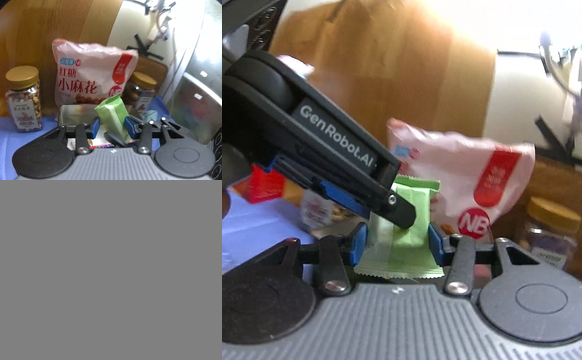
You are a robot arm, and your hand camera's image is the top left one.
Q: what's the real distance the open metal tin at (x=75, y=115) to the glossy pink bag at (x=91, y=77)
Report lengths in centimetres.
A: My estimate is 10.0 cm.
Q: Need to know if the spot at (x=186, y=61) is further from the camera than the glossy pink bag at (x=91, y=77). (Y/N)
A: Y
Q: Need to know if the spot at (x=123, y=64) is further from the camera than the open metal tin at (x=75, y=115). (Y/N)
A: Y
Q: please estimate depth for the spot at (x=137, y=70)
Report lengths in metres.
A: Looks like 0.377 m.
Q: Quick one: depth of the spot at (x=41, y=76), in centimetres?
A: That's 23.2 cm.
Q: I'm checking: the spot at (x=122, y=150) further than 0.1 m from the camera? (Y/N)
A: N
